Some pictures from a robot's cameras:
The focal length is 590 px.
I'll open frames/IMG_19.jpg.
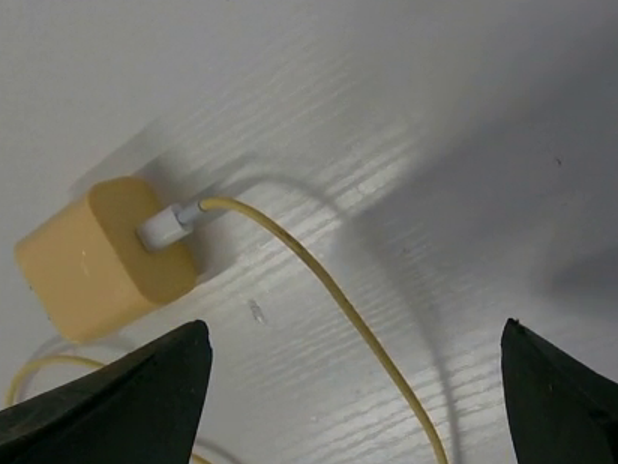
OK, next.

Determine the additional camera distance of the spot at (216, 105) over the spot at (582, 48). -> Something like 47 millimetres.
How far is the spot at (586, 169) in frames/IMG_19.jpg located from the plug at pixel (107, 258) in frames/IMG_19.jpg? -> That's roughly 137 millimetres.
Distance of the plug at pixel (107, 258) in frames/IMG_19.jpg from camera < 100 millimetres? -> No.
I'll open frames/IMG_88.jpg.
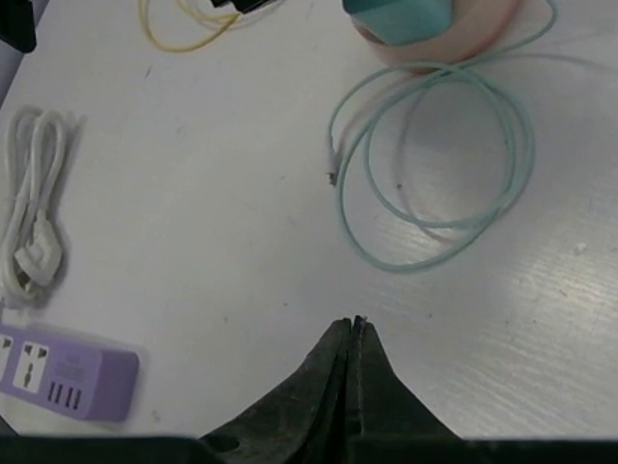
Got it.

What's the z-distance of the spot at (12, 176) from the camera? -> The spot at (12, 176) sits about 526 millimetres away.
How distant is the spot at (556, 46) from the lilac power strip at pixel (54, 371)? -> I'd say 387 millimetres.
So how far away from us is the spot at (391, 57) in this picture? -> Maybe 340 millimetres.
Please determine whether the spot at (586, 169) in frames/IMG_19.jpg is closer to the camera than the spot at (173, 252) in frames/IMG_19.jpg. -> Yes.
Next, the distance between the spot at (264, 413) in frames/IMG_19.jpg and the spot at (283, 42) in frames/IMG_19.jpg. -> About 124 millimetres apart.
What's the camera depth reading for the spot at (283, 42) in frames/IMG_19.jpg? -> It's about 168 millimetres away.
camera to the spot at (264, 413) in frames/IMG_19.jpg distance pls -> The depth is 209 millimetres.
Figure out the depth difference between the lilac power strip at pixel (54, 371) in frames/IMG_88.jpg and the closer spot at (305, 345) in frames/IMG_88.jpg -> 82 millimetres, approximately.
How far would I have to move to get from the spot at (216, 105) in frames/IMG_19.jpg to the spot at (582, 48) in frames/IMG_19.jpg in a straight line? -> ~104 millimetres
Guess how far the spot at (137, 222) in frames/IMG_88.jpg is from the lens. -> Around 470 millimetres.
